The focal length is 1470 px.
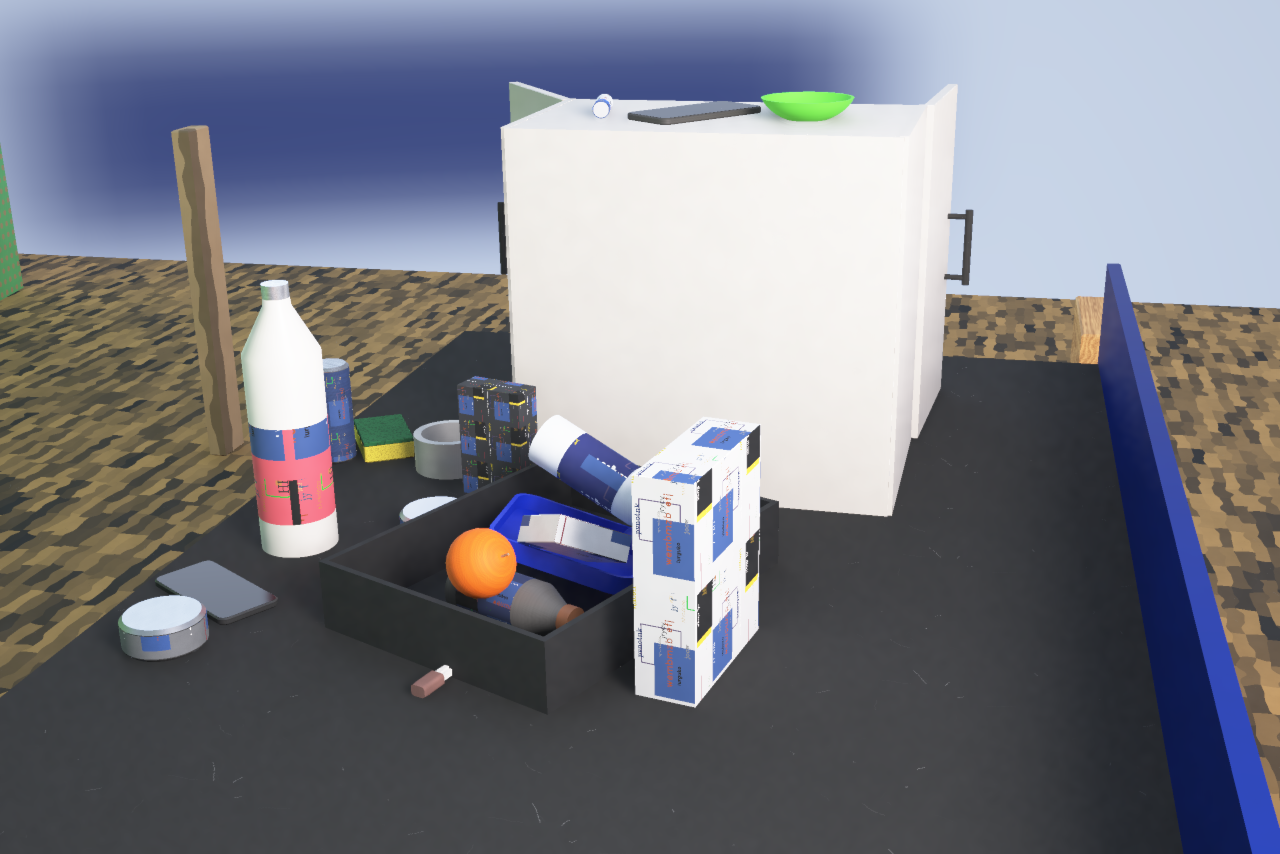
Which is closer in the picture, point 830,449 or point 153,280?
point 830,449

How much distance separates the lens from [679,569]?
1.32 m

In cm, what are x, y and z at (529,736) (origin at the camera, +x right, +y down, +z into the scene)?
(-9.9, 27.6, 131.5)

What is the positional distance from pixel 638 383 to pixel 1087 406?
0.74 m

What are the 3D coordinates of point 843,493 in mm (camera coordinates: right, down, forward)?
(245, 80, 1774)

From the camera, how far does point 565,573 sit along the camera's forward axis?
1.51 m

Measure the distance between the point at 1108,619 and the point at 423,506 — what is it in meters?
0.77

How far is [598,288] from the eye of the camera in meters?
1.77

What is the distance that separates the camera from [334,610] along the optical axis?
1.50m

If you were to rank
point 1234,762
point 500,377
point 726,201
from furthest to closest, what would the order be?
point 500,377 > point 726,201 > point 1234,762

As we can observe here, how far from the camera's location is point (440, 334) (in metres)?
5.57

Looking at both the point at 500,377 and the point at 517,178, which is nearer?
the point at 517,178

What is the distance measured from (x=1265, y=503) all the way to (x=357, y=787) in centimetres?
328.0

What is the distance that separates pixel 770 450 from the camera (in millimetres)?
1779

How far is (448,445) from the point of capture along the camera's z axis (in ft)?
6.20

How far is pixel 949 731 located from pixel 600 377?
67.7cm

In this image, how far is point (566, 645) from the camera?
4.437 feet
